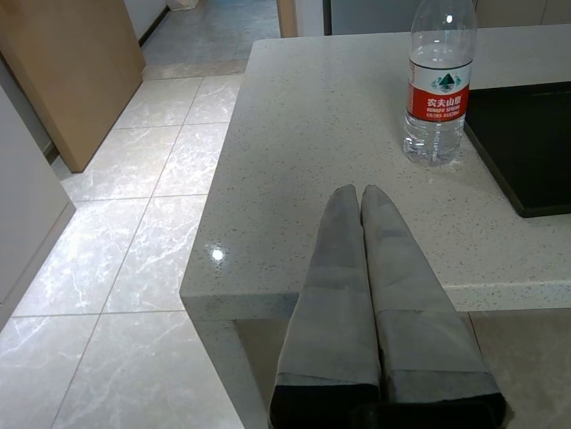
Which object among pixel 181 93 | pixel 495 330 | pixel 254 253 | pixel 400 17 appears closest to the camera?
pixel 254 253

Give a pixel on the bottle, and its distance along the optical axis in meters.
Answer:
(439, 81), 0.416 meters

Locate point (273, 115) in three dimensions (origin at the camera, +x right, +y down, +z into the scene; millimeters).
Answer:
(-16, -143, 619)

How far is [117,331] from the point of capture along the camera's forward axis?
1474 mm

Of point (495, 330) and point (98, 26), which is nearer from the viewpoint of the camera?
point (495, 330)

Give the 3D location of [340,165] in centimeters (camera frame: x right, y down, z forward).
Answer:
(6.8, -6.0, 51.0)

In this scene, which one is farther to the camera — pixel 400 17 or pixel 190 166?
pixel 190 166

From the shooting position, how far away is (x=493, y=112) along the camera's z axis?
0.561 m

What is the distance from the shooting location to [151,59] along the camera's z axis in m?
3.579

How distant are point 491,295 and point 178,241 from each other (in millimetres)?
1553

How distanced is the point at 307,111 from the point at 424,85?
0.223 meters

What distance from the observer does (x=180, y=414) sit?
4.022ft

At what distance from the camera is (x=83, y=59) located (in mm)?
2371

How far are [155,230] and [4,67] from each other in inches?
36.73

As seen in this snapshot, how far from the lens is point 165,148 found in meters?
2.397

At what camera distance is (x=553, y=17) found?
1.692 meters

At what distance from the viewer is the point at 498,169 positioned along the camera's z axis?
44.9cm

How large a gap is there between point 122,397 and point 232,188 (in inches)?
42.12
